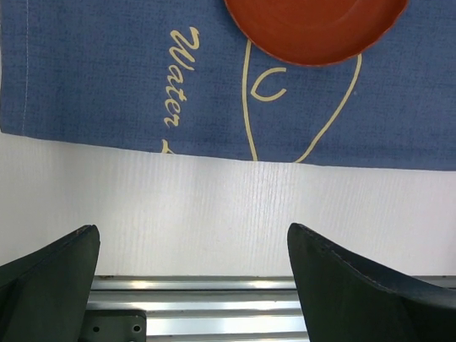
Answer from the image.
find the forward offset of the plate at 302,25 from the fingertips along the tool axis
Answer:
22.0 cm.
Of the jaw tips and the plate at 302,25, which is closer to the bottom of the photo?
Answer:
The jaw tips.
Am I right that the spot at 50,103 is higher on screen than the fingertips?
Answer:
Yes.
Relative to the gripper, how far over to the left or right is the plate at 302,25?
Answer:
9.7 cm to the right.
